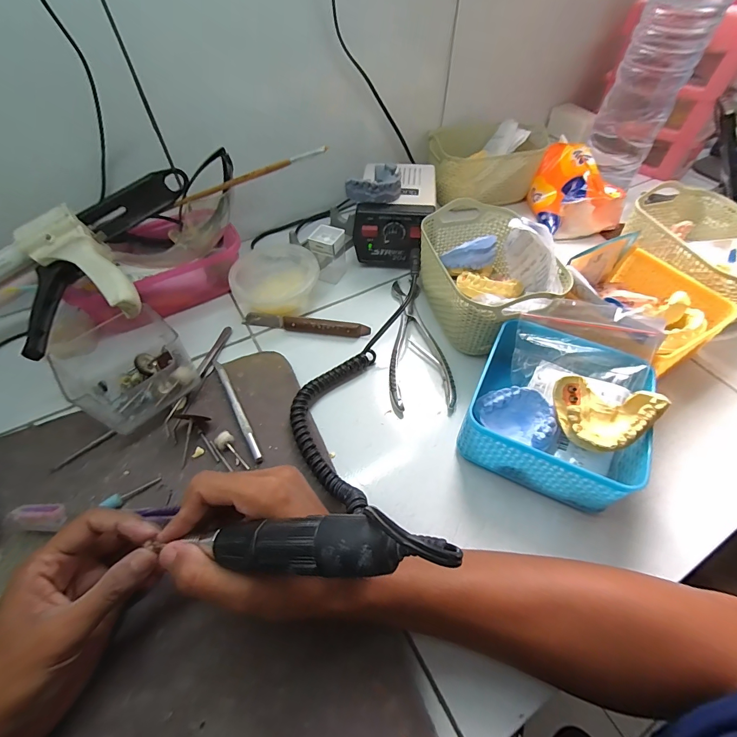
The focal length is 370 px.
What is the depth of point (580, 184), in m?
0.512
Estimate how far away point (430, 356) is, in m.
0.407
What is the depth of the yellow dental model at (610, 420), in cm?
28.8
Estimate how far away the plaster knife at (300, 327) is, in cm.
43.0
